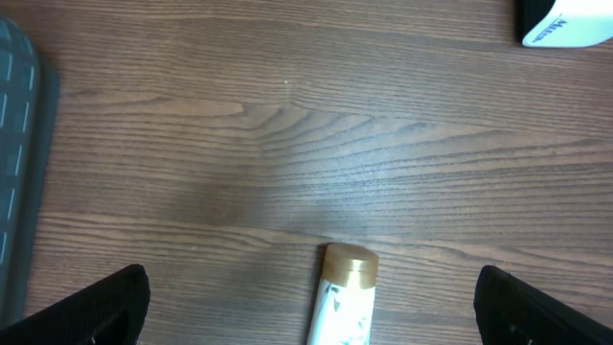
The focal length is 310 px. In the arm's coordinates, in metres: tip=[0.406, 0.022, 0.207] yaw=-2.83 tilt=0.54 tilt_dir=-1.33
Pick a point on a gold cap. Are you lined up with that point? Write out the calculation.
Gold cap: at (350, 262)
Spot straight below the gripper: (297, 225)
Error right in the picture ≈ 0.044 m
Error up in the picture ≈ -0.026 m
Picture right, in the arm's axes = (cos(yaw), sin(yaw)) = (cos(-2.83), sin(-2.83)) = (-0.952, -0.307)
Picture up, in the arm's axes = (-sin(yaw), cos(yaw)) = (0.307, -0.952)
Move = error right * picture right + error up * picture up = 0.044 * (-0.952, -0.307) + (-0.026) * (0.307, -0.952) = (-0.050, 0.011) m
Target = tip + move = (0.406, 0.022) + (-0.050, 0.011) = (0.356, 0.033) m
Length of the move = sqrt((-0.050)^2 + 0.011^2) = 0.051 m
Lined up (within 0.02 m)? 0.051 >= 0.02, so no
